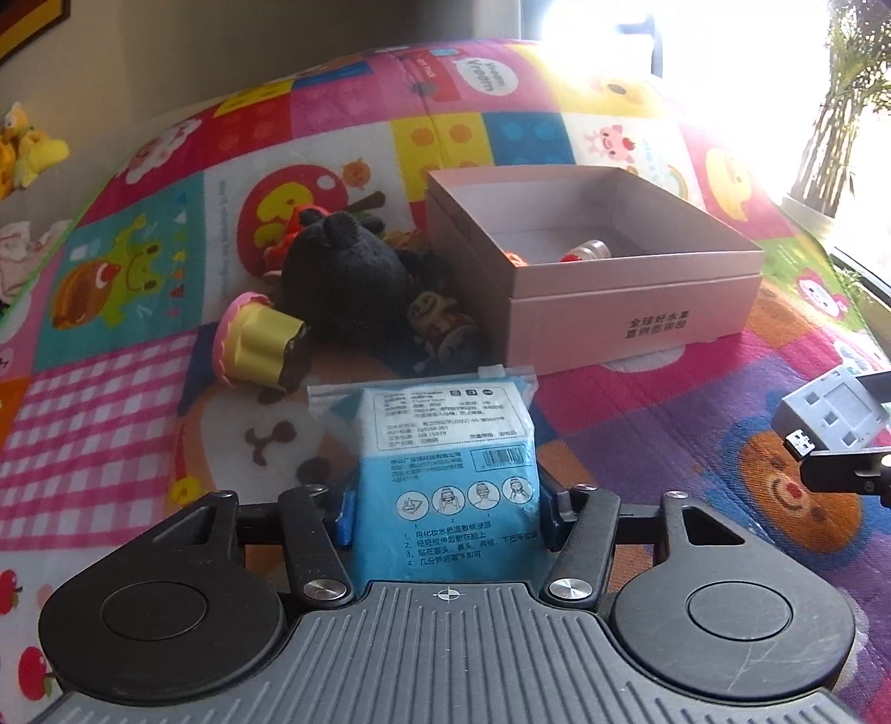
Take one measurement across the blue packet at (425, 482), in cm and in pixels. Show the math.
Real size ≈ 5.3 cm
Edges: (356, 487), (538, 475)
Apparent size = √((538 − 356)² + (487 − 475)²) = 182 px
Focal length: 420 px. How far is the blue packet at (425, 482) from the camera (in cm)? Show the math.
Distance from the camera = focal length × real size ÷ apparent size = 420 × 5.3 ÷ 182 = 12.2 cm
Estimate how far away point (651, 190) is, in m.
0.317
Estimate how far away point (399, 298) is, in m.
0.231
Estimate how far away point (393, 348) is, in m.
0.249
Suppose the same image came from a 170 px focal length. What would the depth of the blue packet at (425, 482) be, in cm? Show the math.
Distance from the camera = focal length × real size ÷ apparent size = 170 × 5.3 ÷ 182 = 5.0 cm
